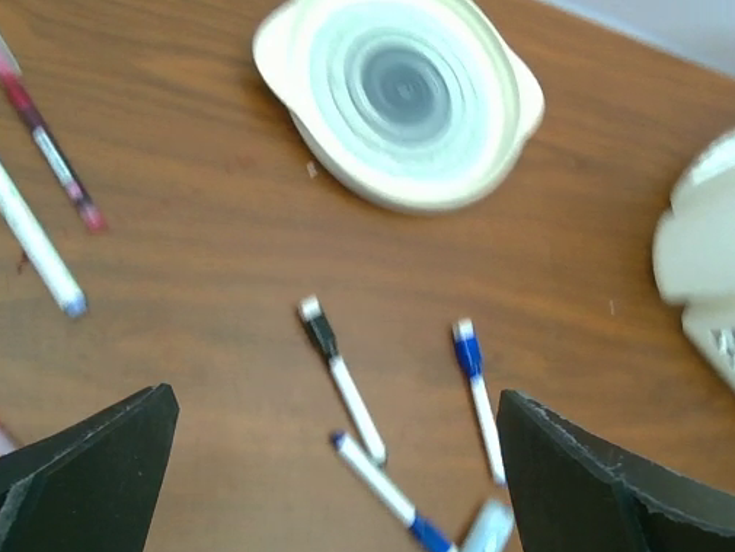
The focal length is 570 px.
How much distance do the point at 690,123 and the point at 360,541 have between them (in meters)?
0.496

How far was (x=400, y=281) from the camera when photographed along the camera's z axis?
1.277 ft

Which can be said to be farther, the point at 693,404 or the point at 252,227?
the point at 693,404

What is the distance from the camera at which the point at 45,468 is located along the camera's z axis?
87 mm

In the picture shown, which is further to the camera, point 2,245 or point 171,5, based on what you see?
point 171,5

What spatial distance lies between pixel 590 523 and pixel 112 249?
30.0 cm

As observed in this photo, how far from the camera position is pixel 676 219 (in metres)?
0.458

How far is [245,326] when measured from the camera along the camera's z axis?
340 millimetres

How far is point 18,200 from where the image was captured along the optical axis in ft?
0.992

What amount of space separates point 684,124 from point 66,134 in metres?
0.533

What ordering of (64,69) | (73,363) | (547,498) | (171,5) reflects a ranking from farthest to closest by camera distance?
1. (171,5)
2. (64,69)
3. (73,363)
4. (547,498)

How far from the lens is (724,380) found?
492 mm

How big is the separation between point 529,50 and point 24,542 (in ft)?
1.667

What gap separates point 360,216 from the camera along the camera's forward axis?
389 mm

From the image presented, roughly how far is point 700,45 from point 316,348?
1.668 feet

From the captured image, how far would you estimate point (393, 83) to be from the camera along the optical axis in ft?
1.356

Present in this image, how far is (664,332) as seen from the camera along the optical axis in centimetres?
47.7

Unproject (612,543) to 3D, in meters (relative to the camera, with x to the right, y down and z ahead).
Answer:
(0.035, 0.038, 0.079)

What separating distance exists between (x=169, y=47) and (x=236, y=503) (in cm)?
28.2

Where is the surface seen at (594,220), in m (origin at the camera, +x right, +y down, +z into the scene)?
(0.189, -0.046, 0.475)

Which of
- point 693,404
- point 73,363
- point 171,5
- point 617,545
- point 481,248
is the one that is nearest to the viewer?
point 617,545

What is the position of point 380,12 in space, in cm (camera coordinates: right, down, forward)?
(0.9, -19.1, 42.2)

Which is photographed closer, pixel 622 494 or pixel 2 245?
pixel 622 494
